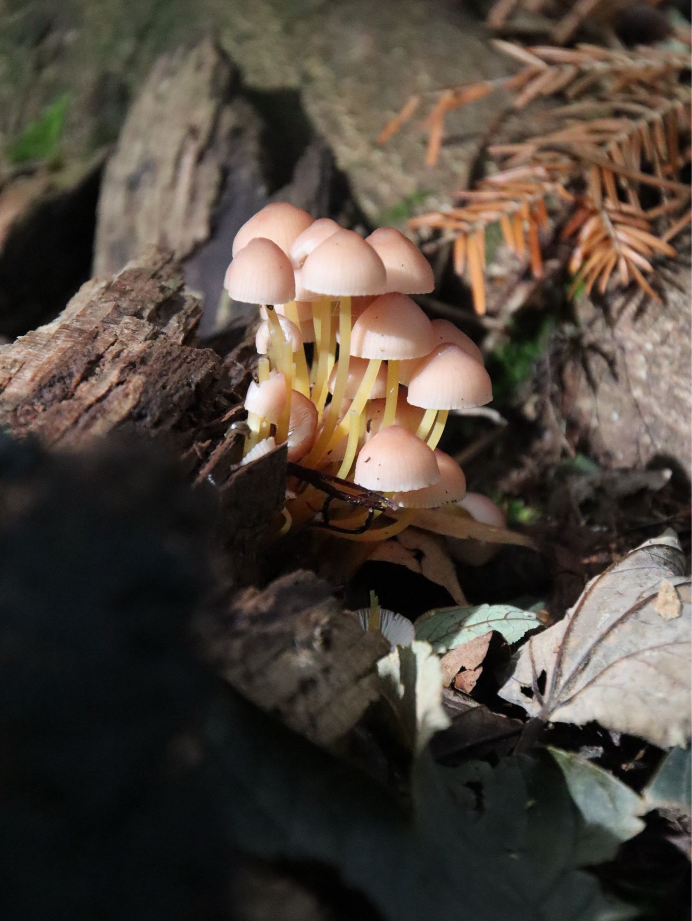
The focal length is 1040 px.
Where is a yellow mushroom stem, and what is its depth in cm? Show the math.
Pixel: (338, 387)
Edges: (314, 465), (349, 297)
Size in pixels = √((349 − 314)² + (465 − 297)²) = 172 px
Actual size ≈ 3.0 cm
Depth = focal length × actual size / size in pixels = 1040 × 3.0 / 172 = 18.1 cm
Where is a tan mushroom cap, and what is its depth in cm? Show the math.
Pixel: (449, 380)
Edges: (409, 381), (489, 380)
Size in pixels = √((489 − 409)² + (381 − 380)²) = 80 px
Actual size ≈ 1.3 cm
Depth = focal length × actual size / size in pixels = 1040 × 1.3 / 80 = 16.9 cm
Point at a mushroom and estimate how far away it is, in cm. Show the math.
Pixel: (340, 282)
Edges: (318, 460), (347, 230)
Size in pixels = √((347 − 318)² + (460 − 230)²) = 232 px
Actual size ≈ 3.7 cm
Depth = focal length × actual size / size in pixels = 1040 × 3.7 / 232 = 16.6 cm
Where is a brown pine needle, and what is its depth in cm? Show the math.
Pixel: (476, 275)
Edges: (472, 236), (481, 315)
Size in pixels = √((481 − 472)² + (315 − 236)²) = 80 px
Actual size ≈ 1.8 cm
Depth = focal length × actual size / size in pixels = 1040 × 1.8 / 80 = 23.4 cm
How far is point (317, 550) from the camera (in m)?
0.189
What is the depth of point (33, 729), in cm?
11.9
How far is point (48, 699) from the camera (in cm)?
12.0
